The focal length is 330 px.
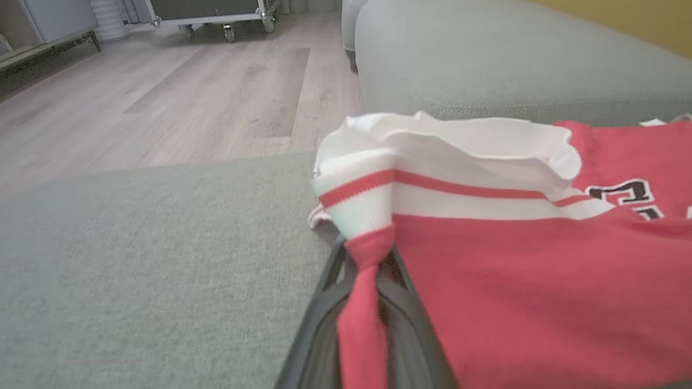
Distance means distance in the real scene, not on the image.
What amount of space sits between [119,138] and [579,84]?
134.8cm

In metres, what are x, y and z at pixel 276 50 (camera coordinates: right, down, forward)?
(-0.415, -0.866, 2.056)

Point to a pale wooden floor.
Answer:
(133,105)

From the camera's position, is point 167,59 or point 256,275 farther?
point 167,59

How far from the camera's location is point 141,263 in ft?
0.620

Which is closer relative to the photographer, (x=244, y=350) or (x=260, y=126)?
(x=244, y=350)

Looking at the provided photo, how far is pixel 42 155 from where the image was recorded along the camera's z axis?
3.725 feet

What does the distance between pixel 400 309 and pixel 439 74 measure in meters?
0.507

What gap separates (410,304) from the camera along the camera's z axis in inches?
2.77

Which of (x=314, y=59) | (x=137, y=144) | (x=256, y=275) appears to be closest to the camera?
(x=256, y=275)

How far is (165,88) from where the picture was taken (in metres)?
1.598

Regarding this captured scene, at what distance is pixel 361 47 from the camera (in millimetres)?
1056

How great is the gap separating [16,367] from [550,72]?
24.31 inches

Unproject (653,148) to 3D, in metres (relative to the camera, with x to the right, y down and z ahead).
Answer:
(0.244, -0.037, 0.246)

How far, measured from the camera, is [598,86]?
454 mm

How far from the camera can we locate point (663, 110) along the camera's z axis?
1.456 feet

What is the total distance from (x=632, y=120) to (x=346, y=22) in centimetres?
135.6

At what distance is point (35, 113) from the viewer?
4.764 ft
